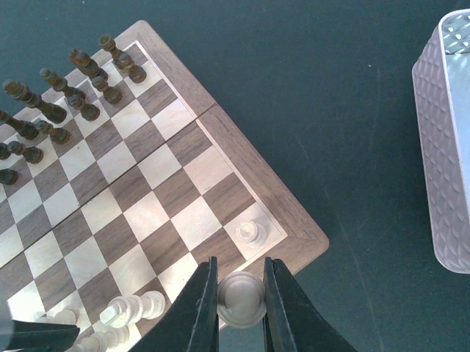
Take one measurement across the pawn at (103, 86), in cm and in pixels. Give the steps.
True span ≈ 2.8 cm
Endpoints: (95, 77), (118, 101)
Apparent span = √((118 - 95)² + (101 - 77)²) = 33 px
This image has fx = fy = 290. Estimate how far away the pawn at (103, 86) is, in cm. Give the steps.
Distance = focal length · true span / apparent span = 290 · 2.8 / 33 = 24.6 cm
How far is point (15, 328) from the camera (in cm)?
14.6
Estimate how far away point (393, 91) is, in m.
0.237
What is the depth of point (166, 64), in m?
0.269
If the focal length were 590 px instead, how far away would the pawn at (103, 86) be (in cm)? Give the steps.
Distance = focal length · true span / apparent span = 590 · 2.8 / 33 = 50.1 cm
